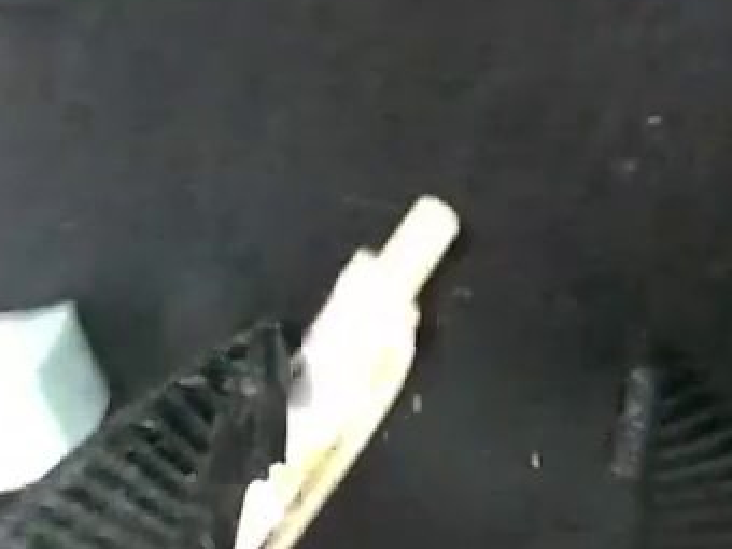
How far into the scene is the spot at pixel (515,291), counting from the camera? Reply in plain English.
The depth is 13.5 centimetres.
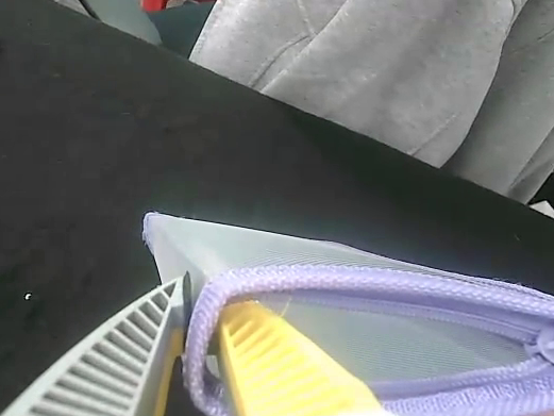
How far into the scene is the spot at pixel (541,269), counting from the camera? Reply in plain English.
The depth is 38.3 centimetres.
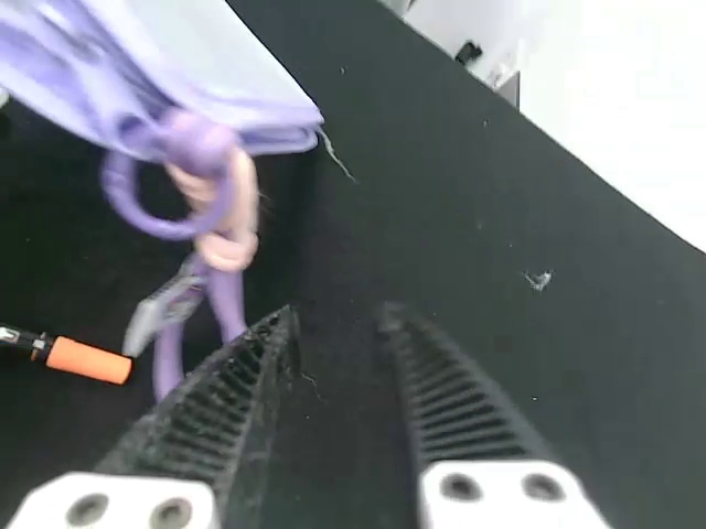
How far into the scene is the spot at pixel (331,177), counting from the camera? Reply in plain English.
The depth is 29.0 centimetres.
